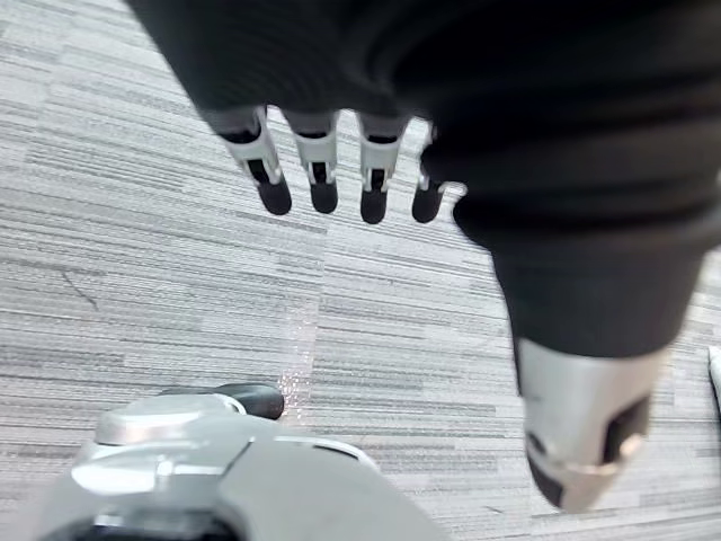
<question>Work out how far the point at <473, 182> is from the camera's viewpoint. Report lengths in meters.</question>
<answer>0.053</answer>
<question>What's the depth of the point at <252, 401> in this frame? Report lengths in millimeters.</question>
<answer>501</answer>
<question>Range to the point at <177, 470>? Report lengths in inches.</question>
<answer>5.2</answer>
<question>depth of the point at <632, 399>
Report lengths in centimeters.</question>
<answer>7.8</answer>
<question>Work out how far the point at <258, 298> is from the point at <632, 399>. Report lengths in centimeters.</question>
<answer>54.8</answer>
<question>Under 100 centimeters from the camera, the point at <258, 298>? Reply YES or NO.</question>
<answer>YES</answer>
